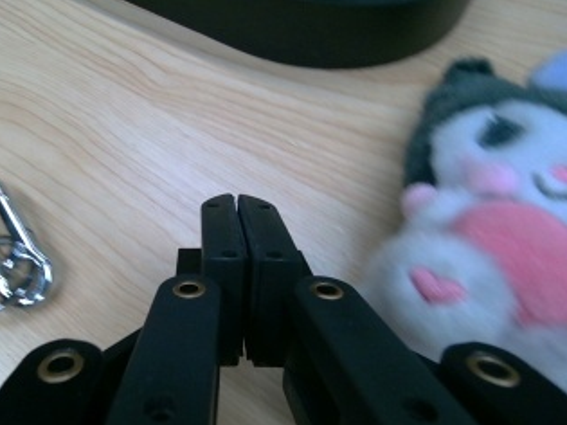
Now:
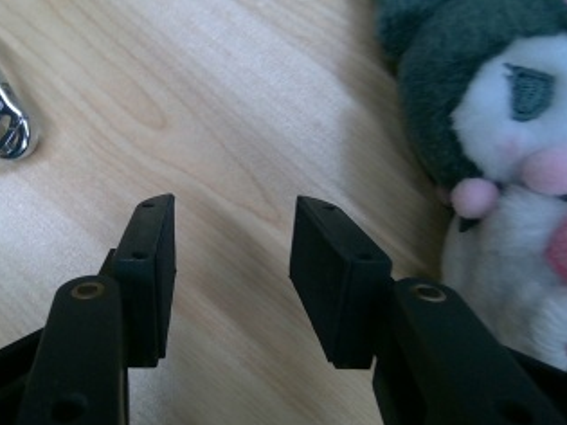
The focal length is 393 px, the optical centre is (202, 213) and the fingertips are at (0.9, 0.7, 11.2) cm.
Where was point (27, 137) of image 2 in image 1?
[47, 282]
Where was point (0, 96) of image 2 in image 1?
[23, 240]
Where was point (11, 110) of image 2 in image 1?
[32, 255]
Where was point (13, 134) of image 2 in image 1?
[30, 280]
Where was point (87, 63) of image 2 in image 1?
[107, 209]
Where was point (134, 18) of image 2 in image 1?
[153, 169]
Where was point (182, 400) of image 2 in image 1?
out of view
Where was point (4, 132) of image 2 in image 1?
[20, 279]
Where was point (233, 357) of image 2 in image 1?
out of view
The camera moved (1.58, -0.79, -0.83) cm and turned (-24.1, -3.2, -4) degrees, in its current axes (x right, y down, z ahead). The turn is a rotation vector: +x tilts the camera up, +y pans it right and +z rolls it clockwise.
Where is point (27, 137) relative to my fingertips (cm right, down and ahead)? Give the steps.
Match in image 1: (47, 282)
Lens distortion: small
Without the rotation = (47, 282) rotated by (24.1, 3.2, 4) degrees = (71, 104)
Disparity in x = 71 − 27 = 44 px
Pixels from centre = 71 − 202 = -131 px
Depth = (focal length × move right − pixels from centre × move ahead) ÷ disparity = (393 × 1.58 − (-131) × (-0.83)) ÷ 44 = (620.94 − 108.73) ÷ 44 = 512.21 ÷ 44 = 11.6 cm
Right of the camera = (x − centre x) × depth ÷ focal length = (27 − 202) × 11.6 ÷ 393 = -5.2 cm
Down from the camera = (y − centre y) × depth ÷ focal length = (137 − 213) × 11.6 ÷ 393 = -2.2 cm
Offset = (right, down, depth) − fingertips = (-5.2, -2.2, 11.6) − (0.9, 0.7, 11.2) = (-6.1, -2.9, 0.4) cm
Would closing now pinch that exact spot? no
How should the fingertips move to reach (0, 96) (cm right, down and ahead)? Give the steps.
Match in image 1: (23, 240)
Lens distortion: small
Without the rotation = (23, 240) rotated by (24.1, 3.2, 4) degrees = (42, 57)
Disparity in x = 42 − 0 = 42 px
Pixels from centre = 42 − 202 = -160 px
Depth = (focal length × move right − pixels from centre × move ahead) ÷ disparity = (393 × 1.58 − (-160) × (-0.83)) ÷ 42 = (620.94 − 132.8) ÷ 42 = 488.14 ÷ 42 = 11.6 cm
Right of the camera = (x − centre x) × depth ÷ focal length = (0 − 202) × 11.6 ÷ 393 = -6.0 cm
Down from the camera = (y − centre y) × depth ÷ focal length = (96 − 213) × 11.6 ÷ 393 = -3.5 cm
Offset = (right, down, depth) − fingertips = (-6.0, -3.5, 11.6) − (0.9, 0.7, 11.2) = (-6.9, -4.2, 0.4) cm
Would closing now pinch that exact spot? no
